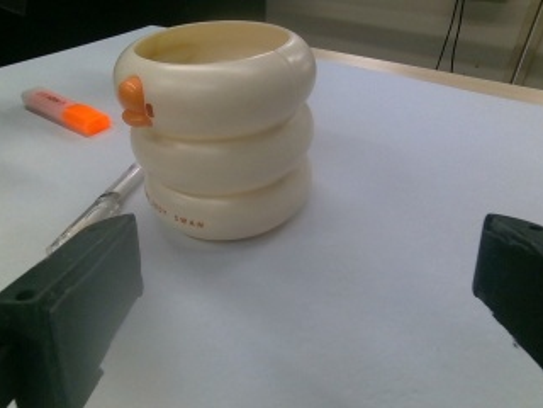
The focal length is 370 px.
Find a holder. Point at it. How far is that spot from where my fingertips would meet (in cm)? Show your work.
Where the fingertips would meet: at (303, 225), depth ≈ 11.2 cm
Holder: at (221, 128), depth ≈ 16.4 cm
Forward = object depth - fingertip depth = 16.4 - 11.2 = 5.2 cm
Right of the fingertips ≈ -3.2 cm
Down from the fingertips ≈ -4.0 cm
Straight-line distance = √(forward² + right² + down²) = √(5.2² + (-3.2)² + (-4.0)²) = 7.3 cm
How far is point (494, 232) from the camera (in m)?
0.084
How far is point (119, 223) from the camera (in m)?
0.083
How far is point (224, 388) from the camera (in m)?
0.147
